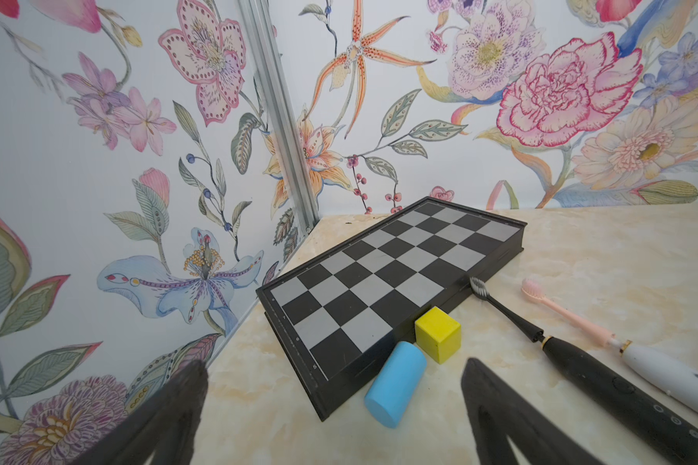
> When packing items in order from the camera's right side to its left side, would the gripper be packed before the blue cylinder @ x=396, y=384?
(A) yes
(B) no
(B) no
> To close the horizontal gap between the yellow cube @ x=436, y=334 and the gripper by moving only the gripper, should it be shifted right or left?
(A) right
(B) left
(A) right
